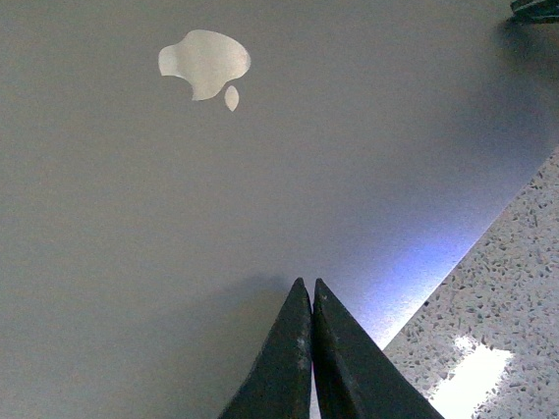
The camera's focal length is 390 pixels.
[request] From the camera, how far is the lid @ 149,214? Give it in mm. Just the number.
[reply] 115
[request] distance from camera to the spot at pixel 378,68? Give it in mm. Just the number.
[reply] 144
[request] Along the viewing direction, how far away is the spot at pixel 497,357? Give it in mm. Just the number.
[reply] 167
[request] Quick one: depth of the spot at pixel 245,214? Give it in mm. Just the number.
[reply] 116
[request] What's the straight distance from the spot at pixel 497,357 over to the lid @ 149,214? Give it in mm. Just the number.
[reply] 153
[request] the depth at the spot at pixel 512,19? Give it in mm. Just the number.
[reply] 174
